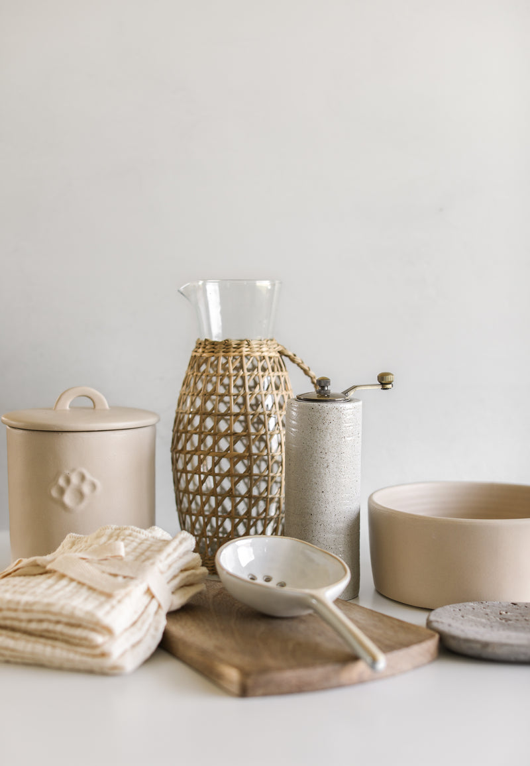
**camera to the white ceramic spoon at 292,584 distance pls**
92.7 cm

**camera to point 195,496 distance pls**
107.4 cm

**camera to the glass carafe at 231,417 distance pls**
105.2 cm

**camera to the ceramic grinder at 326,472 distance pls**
97.0 cm

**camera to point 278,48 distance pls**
127.9 cm

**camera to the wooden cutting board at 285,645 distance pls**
83.5 cm

